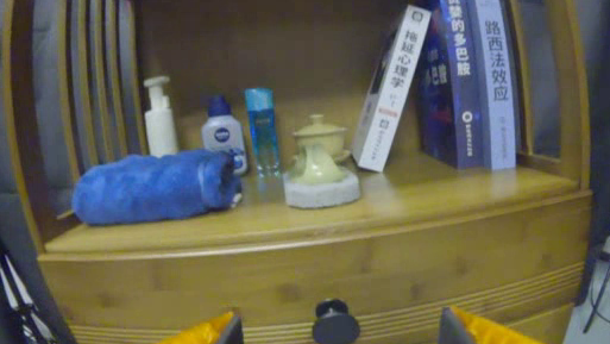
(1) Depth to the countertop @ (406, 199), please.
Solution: The countertop @ (406, 199) appears at a camera distance of 36.1 centimeters.
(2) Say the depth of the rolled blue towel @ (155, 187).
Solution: The image puts the rolled blue towel @ (155, 187) at a depth of 35.6 centimeters.
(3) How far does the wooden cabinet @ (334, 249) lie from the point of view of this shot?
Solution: From the viewpoint of this photo, the wooden cabinet @ (334, 249) is 30.2 centimeters away.
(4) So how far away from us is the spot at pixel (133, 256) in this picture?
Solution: The spot at pixel (133, 256) lies at roughly 29.8 centimeters from the camera.
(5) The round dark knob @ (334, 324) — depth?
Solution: In camera coordinates, the round dark knob @ (334, 324) has a depth of 28.8 centimeters.
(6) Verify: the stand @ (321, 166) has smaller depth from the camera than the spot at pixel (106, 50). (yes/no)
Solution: yes
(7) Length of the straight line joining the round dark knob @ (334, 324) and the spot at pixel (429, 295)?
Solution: The actual distance between the round dark knob @ (334, 324) and the spot at pixel (429, 295) is close to 9.1 centimeters.
